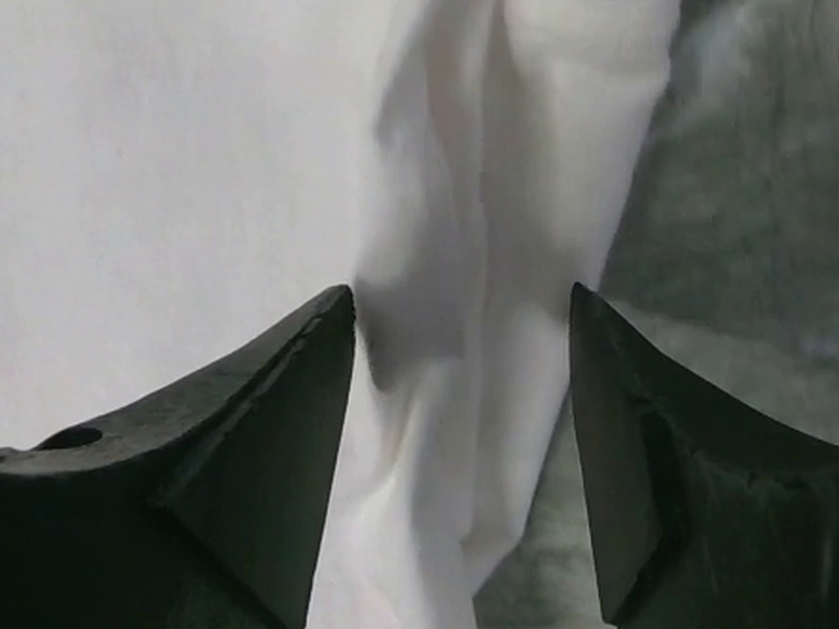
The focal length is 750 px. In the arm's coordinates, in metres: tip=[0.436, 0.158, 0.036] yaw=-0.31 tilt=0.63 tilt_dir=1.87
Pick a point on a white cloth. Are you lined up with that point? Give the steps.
White cloth: pixel (228, 42)
Spot straight below the gripper: (458, 306)
Error right in the picture ≈ -0.050 m
Error up in the picture ≈ 0.049 m
Picture right, in the arm's axes = (cos(yaw), sin(yaw)) = (cos(-0.31), sin(-0.31)) = (0.952, -0.305)
Picture up, in the arm's axes = (-sin(yaw), cos(yaw)) = (0.305, 0.952)
Move = error right · picture right + error up · picture up = -0.050 · (0.952, -0.305) + 0.049 · (0.305, 0.952) = (-0.033, 0.062) m
Goal = tip + move = (0.436, 0.158) + (-0.033, 0.062) = (0.403, 0.220) m
Length of the move = √((-0.033)² + 0.062²) = 0.070 m
Lined up (within 0.02 m)? 0.070 ≥ 0.02, so no
